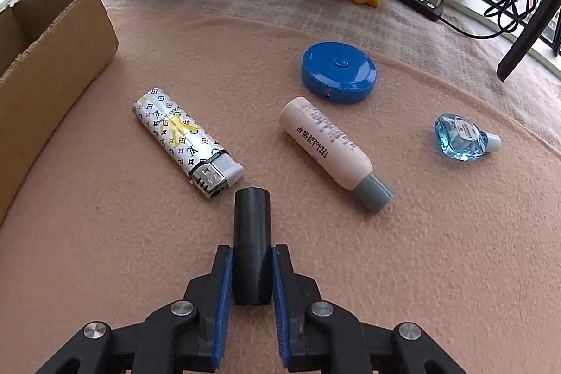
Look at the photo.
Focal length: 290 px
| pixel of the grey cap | column 375, row 193 |
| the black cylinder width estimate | 1.6 cm. |
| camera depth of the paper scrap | Not found. |
